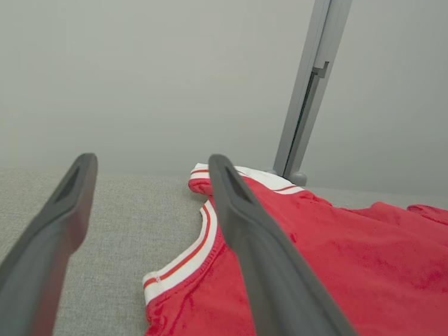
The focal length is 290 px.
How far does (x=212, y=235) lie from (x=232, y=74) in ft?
1.424

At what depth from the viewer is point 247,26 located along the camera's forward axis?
0.594m

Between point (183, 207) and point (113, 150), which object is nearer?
point (183, 207)

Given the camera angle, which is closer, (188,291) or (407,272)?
(188,291)

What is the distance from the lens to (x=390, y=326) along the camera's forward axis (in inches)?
10.02

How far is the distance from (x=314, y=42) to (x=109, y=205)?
534 mm

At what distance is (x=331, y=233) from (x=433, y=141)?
60.0 centimetres

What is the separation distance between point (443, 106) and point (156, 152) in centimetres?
65.7

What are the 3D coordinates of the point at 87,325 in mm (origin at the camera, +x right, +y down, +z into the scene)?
(-97, 114, 203)

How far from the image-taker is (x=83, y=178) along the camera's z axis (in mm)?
82

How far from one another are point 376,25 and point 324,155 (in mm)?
298

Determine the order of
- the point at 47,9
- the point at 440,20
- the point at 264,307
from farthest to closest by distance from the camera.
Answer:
the point at 440,20 > the point at 47,9 > the point at 264,307

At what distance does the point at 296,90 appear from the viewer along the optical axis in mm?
679

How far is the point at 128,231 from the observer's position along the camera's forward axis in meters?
0.298

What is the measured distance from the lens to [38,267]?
0.058 metres

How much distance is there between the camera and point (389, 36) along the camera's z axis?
25.42 inches

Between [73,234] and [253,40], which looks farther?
[253,40]

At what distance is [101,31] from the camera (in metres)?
0.554

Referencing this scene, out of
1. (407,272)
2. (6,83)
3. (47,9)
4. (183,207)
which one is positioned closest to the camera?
(407,272)

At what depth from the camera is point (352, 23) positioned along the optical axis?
2.046 ft

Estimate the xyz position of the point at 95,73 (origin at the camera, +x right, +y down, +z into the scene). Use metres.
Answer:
(-0.280, -0.208, 0.591)

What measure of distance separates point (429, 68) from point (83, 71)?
0.744 metres

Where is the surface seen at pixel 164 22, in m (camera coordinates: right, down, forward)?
(-0.117, -0.297, 0.565)
